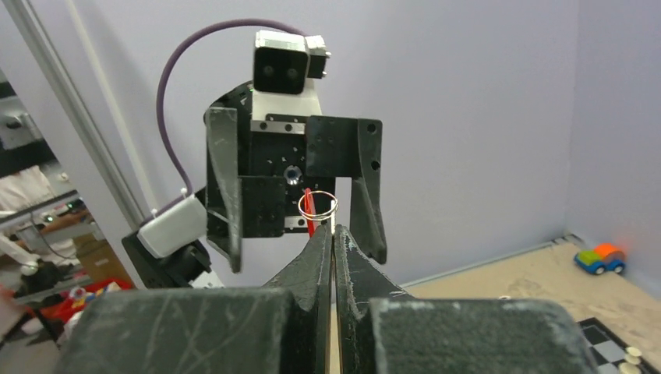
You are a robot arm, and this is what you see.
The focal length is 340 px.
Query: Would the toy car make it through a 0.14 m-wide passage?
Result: Yes.
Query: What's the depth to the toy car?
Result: From where the picture was taken, the toy car is about 0.754 m away.
